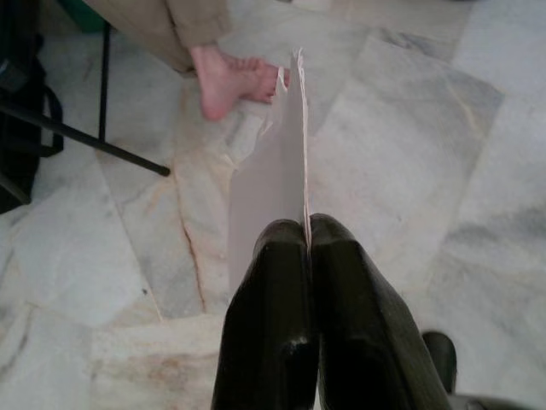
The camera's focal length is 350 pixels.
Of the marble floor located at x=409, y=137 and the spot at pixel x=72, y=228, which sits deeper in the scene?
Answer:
the spot at pixel x=72, y=228
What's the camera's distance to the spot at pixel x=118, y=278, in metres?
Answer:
0.814 metres
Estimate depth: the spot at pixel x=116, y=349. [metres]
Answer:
0.765 metres
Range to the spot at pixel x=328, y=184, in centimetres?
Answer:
75.0 centimetres
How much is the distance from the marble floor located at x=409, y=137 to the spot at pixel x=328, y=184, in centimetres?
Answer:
19.9 centimetres
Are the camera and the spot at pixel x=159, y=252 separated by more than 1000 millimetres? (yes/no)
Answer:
no
